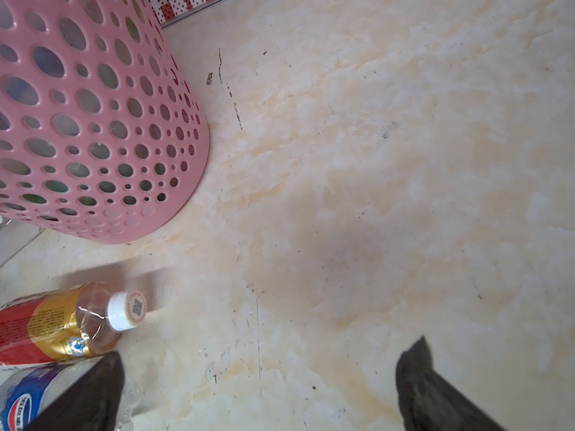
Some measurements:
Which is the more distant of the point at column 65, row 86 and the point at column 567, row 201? The point at column 567, row 201
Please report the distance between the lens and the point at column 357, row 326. Approximately 23.0 centimeters
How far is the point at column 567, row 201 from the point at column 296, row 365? Approximately 24.0 centimeters
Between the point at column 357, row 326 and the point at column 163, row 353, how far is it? Approximately 17.2 centimeters
